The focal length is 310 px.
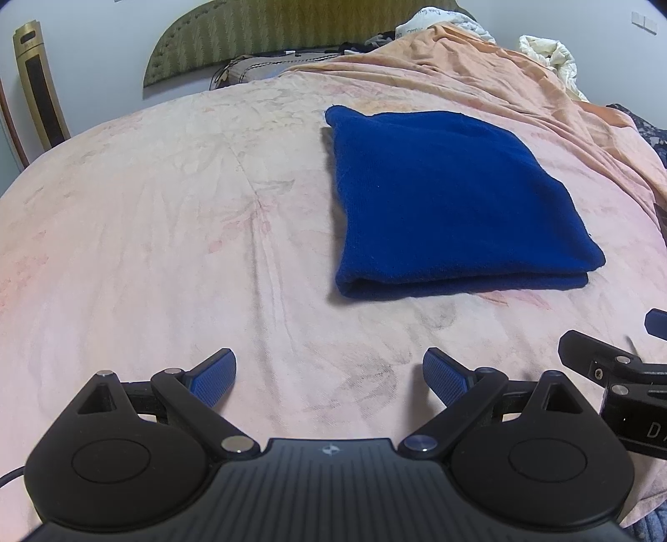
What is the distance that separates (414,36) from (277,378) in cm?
89.0

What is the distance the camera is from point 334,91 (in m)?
0.49

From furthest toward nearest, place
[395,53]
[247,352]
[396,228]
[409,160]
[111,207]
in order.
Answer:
[395,53] → [111,207] → [409,160] → [396,228] → [247,352]

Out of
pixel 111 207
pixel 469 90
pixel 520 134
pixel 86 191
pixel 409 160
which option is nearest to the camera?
pixel 409 160

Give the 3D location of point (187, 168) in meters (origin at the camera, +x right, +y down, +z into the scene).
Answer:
(-0.163, -0.123, 0.316)

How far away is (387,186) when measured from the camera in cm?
21.2

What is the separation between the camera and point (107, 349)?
0.16 metres

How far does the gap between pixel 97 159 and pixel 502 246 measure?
565 millimetres

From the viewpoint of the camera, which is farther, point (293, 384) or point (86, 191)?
point (86, 191)

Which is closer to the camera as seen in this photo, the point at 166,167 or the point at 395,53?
the point at 166,167

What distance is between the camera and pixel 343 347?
16.4cm

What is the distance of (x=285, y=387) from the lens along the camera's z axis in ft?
0.48

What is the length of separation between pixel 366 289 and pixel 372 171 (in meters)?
0.09

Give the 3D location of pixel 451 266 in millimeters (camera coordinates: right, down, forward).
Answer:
(72, -6, 177)

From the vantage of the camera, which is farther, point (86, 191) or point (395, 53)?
point (395, 53)

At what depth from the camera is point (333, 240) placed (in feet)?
0.74

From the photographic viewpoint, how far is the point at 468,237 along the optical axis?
189mm

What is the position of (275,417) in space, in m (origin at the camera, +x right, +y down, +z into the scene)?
(-0.026, 0.067, 0.136)

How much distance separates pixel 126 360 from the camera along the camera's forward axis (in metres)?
0.15

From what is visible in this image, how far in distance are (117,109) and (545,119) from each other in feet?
5.14

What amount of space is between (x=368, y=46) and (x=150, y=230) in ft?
3.85

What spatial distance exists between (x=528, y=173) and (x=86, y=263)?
1.330 feet

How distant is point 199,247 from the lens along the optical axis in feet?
0.73
